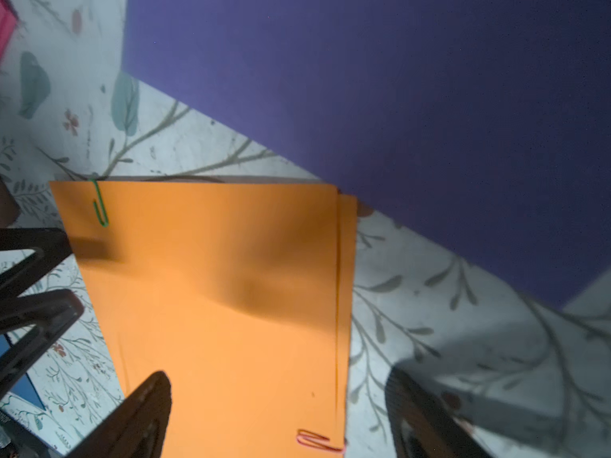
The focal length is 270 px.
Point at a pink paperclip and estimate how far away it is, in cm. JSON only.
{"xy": [319, 443], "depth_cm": 12.0}
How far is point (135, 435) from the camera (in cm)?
7.3
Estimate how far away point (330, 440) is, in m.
0.117
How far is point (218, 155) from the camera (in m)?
0.094
